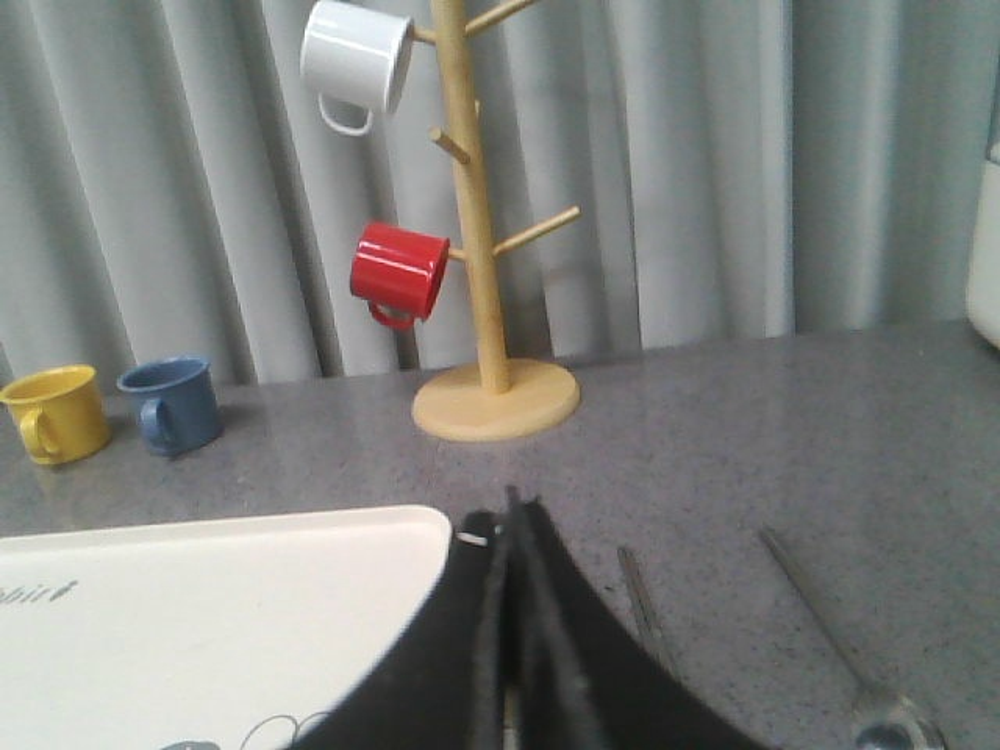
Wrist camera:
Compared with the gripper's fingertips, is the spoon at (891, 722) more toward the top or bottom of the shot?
Bottom.
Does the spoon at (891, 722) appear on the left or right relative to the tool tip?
Right.
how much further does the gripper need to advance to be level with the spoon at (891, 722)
6.3 inches.
